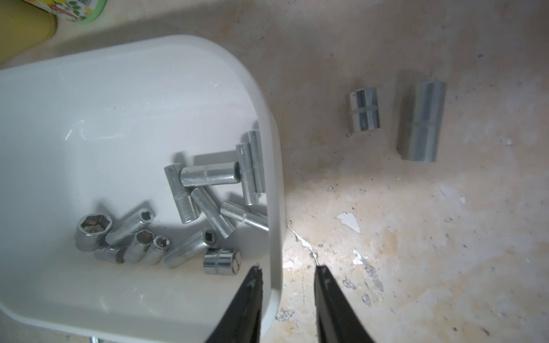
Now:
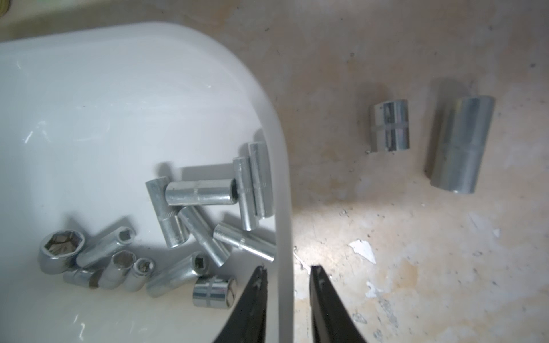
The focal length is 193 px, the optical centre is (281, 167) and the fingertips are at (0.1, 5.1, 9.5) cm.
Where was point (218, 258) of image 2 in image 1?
[224, 231]
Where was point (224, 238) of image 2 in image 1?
[229, 213]
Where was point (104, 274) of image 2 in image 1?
[128, 250]
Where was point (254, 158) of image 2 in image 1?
[253, 143]
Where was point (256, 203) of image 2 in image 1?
[255, 181]
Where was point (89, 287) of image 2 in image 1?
[115, 262]
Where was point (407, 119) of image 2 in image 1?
[376, 103]
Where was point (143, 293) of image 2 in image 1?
[162, 265]
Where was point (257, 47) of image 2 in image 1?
[255, 53]
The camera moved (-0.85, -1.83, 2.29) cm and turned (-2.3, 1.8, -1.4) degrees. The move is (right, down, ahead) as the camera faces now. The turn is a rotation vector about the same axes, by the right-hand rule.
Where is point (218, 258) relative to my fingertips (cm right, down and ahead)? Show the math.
In image 1: (224, 231)
Lens distortion: small
With the camera's turn undone = (224, 231) rotated by (2.3, -1.8, 1.4) degrees = (217, 222)
Disparity in y = 222 - 258 = -36 px
Pixels from centre = 222 - 167 = 55 px
Depth = (focal length · move down - pixels from centre · move ahead) / disparity = (193 · (-1.83) - 55 · 2.29) / (-36) = (-353.19 - 125.95) / (-36) = -479.14 / (-36) = 13.3 cm
Right of the camera ≈ -4.4 cm
Down from the camera ≈ 5.9 cm
Offset = (right, down, depth) - fingertips = (-4.4, 5.9, 13.3) - (0.1, 5.1, 9.5) = (-4.5, 0.8, 3.8) cm
Between the fingers? no
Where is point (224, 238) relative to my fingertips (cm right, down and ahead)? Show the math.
In image 1: (229, 213)
Lens distortion: small
With the camera's turn undone = (229, 213) rotated by (2.3, -1.8, 1.4) degrees = (222, 204)
Disparity in y = 204 - 238 = -34 px
Pixels from centre = 204 - 167 = 37 px
Depth = (focal length · move down - pixels from centre · move ahead) / disparity = (193 · (-1.83) - 37 · 2.29) / (-34) = (-353.19 - 84.73) / (-34) = -437.92 / (-34) = 12.9 cm
Right of the camera ≈ -3.9 cm
Down from the camera ≈ 4.5 cm
Offset = (right, down, depth) - fingertips = (-3.9, 4.5, 12.9) - (0.1, 5.1, 9.5) = (-4.0, -0.6, 3.4) cm
Between the fingers? no
